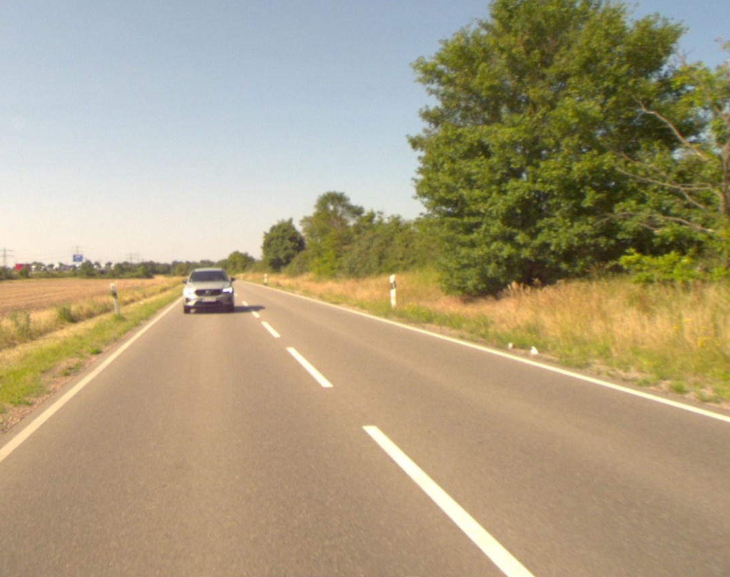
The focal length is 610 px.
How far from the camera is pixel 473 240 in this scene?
18.8 m

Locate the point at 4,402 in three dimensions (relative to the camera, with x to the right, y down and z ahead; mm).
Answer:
(-4671, 1507, 7128)

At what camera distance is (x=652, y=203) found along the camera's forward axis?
1576 centimetres

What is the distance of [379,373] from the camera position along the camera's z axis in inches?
379

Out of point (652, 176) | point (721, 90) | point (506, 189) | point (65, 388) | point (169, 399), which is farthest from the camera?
point (506, 189)

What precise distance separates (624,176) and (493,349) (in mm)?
5404

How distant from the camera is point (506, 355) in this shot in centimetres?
1242

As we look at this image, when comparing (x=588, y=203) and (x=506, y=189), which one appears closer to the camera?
(x=588, y=203)

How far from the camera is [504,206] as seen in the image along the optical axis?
17.4 m

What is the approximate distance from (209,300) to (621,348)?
49.0 ft

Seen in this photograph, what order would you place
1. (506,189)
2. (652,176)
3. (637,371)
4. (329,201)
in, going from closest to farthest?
(637,371), (652,176), (506,189), (329,201)

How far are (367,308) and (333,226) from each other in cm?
2138

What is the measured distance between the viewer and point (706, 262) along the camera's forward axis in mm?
15013

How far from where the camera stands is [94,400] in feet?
24.5

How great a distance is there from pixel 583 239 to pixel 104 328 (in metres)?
13.1

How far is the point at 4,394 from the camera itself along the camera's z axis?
772 cm

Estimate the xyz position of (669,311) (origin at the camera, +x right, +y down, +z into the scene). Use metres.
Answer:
(5.08, 0.39, 12.72)

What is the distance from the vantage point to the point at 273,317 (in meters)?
20.4

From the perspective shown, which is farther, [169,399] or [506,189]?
[506,189]

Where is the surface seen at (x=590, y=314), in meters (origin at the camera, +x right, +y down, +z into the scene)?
(4.01, 0.48, 13.30)

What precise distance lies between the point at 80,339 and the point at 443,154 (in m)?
11.5

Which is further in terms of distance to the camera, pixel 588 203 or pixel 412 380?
pixel 588 203

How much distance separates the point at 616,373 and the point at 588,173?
7116 mm
